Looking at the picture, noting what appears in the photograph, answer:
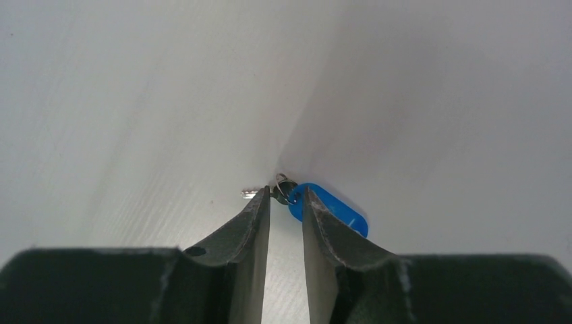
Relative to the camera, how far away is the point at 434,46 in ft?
0.497

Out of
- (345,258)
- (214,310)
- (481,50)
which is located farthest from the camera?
(481,50)

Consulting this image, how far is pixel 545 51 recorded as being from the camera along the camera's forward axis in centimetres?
15.0

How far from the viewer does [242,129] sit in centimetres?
16.0

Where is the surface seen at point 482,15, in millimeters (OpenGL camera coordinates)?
(101, 76, -149)

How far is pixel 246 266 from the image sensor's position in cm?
6.3

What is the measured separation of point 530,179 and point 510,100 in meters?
0.045

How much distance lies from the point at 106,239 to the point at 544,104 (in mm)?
256

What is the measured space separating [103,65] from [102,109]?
0.078ft

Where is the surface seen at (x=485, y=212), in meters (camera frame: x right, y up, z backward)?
(0.110, -0.028, -0.161)

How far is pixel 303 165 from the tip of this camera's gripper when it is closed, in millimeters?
21

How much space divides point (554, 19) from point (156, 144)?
0.220m

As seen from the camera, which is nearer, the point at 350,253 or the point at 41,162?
the point at 350,253

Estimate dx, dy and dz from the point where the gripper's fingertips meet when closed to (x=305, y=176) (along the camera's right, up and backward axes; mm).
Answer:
(11, 9, -12)

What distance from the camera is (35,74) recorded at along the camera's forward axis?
15.9 centimetres

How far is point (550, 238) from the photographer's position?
162 millimetres

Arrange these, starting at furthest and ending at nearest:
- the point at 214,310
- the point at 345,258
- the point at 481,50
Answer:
the point at 481,50 → the point at 345,258 → the point at 214,310

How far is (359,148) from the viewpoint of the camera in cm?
15.9

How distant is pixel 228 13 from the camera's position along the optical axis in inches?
6.01

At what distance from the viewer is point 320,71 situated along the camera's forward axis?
0.507ft

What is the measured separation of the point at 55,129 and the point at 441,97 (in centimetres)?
21.4

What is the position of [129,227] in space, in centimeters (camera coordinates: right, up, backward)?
(-9.2, -3.8, -16.8)

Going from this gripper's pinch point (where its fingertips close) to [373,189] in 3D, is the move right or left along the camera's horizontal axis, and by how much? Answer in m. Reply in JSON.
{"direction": "right", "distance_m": 0.049}

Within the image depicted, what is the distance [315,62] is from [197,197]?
9.9 centimetres

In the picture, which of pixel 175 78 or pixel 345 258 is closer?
pixel 345 258

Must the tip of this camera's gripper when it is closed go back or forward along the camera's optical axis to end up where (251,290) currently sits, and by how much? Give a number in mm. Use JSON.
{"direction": "back", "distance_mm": 78}

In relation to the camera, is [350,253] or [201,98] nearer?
[350,253]
